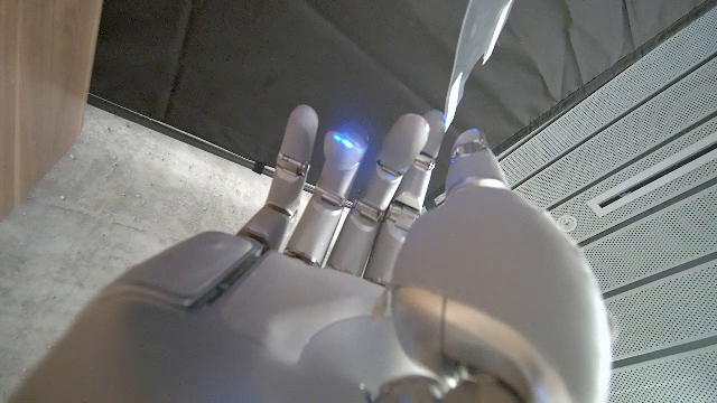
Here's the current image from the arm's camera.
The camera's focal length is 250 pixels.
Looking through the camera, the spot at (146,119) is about 52.8 centimetres away.
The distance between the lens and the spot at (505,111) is 63.7 centimetres.
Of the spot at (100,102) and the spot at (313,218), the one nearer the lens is the spot at (313,218).
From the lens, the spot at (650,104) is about 106.1 centimetres away.
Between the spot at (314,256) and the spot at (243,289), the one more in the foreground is the spot at (243,289).
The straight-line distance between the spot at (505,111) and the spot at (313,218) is 69.7 centimetres.
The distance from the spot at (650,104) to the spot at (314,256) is 163.0 centimetres.
